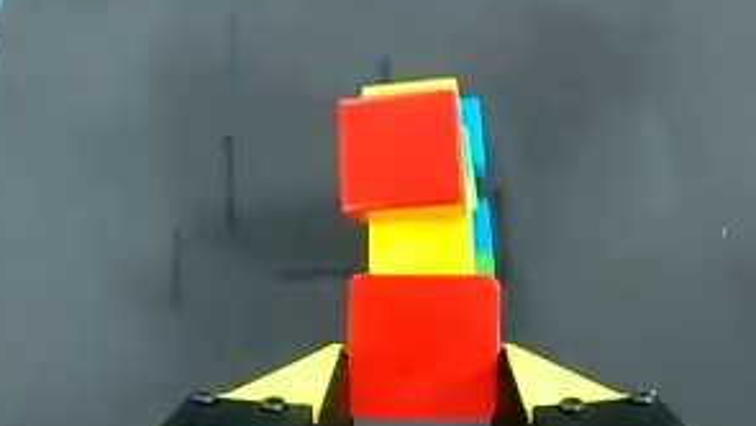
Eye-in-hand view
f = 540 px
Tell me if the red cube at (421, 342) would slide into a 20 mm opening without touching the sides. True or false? false
